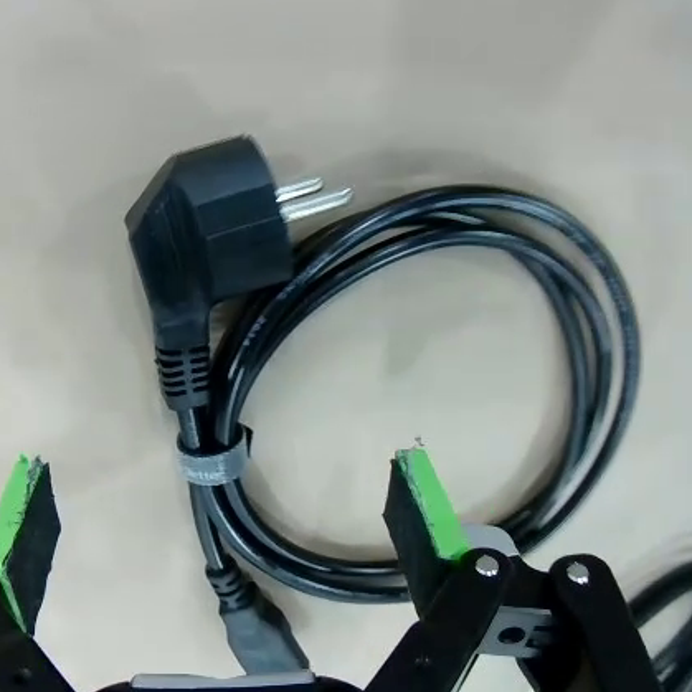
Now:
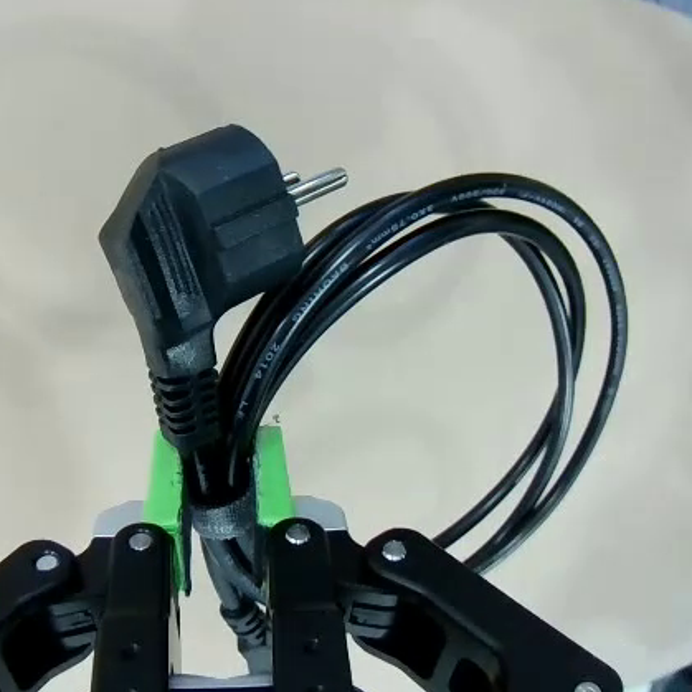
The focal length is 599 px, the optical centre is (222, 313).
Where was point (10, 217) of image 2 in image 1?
out of view
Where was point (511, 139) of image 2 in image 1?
[685, 166]
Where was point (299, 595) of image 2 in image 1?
on the gripper
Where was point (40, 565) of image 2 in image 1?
on the gripper
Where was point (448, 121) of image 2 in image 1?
[616, 103]
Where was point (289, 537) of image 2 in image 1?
on the gripper
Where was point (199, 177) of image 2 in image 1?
moved
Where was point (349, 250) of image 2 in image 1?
moved
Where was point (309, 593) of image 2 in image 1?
on the gripper
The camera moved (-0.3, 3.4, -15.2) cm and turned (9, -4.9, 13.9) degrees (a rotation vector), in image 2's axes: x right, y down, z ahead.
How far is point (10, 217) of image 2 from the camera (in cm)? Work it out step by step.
Same point in image 1: out of view, so can't triangulate
Estimated depth ≈ 30.1 cm
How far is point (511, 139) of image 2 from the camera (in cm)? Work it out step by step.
Same point in image 1: (685, 166)
Lens distortion: too large to triangulate
Estimated depth ≈ 31.0 cm
